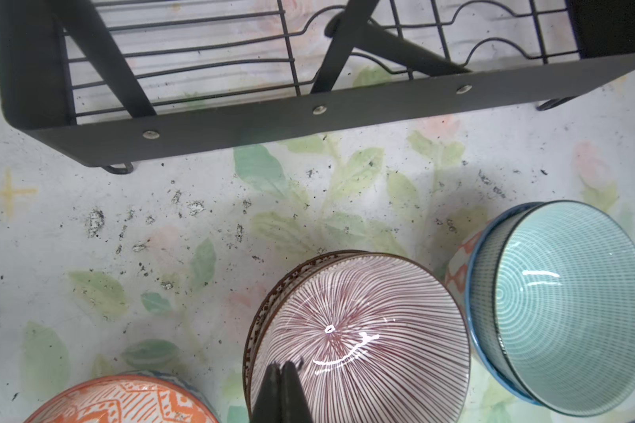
<question>What's the approach distance from the fingertips to the grey-green patterned bowl at 564,306? Tell me briefly.</question>
<answer>Roughly 8.2 centimeters.</answer>
<question>which way to nudge the arm for the grey-green patterned bowl at 564,306, left or right
Tell me briefly.</question>
<answer>Right!</answer>
